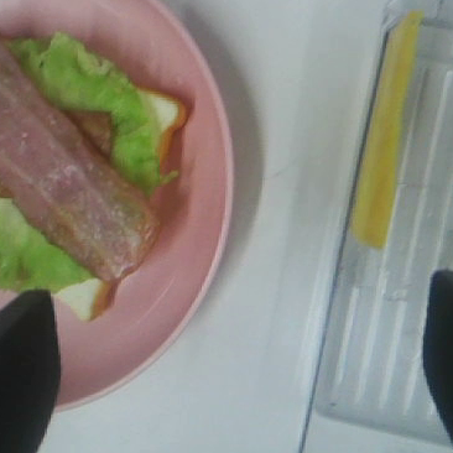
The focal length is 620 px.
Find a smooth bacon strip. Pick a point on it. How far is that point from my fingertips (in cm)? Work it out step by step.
Where the fingertips would meet: pixel (230, 325), depth ≈ 12.0 cm
Smooth bacon strip: pixel (64, 187), depth ≈ 27.1 cm
Ahead = object depth − fingertip depth = 27.1 − 12.0 = 15.1 cm
Right of the fingertips ≈ -7.2 cm
Down from the fingertips ≈ -2.1 cm
Total distance = √(ahead² + right² + down²) = √(15.1² + (-7.2)² + (-2.1)²) = 16.9 cm
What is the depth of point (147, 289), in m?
0.300
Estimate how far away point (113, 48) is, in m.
0.297
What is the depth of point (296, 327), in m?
0.299
